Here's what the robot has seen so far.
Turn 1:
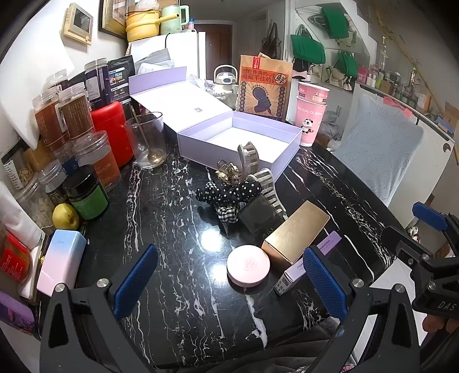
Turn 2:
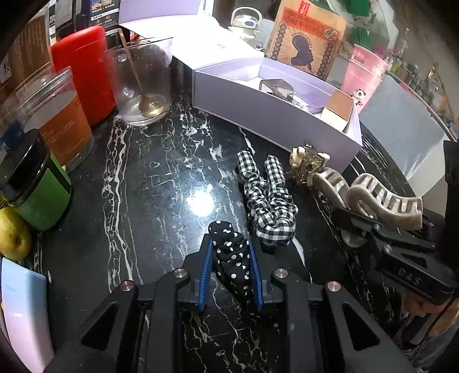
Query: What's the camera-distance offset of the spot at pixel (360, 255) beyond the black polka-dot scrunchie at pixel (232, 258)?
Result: Roughly 26 mm farther from the camera.
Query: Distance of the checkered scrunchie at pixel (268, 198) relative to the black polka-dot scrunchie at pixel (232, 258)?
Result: Close to 58 mm.
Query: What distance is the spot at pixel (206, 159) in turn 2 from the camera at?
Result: 177 mm from the camera.
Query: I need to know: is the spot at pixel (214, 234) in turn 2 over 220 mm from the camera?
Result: No.
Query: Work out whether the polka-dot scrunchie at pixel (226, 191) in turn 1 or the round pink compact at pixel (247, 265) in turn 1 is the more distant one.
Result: The polka-dot scrunchie is more distant.
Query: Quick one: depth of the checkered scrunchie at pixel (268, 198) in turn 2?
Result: It's about 141 mm away.
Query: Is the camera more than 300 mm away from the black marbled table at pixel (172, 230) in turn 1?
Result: No.
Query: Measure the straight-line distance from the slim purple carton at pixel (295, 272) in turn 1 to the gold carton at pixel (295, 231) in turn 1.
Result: The distance is about 61 mm.
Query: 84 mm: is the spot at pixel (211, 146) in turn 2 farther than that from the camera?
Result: Yes.
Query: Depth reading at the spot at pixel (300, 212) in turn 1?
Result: Around 224 mm.
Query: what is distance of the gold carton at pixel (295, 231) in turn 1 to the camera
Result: I'd estimate 202 mm.
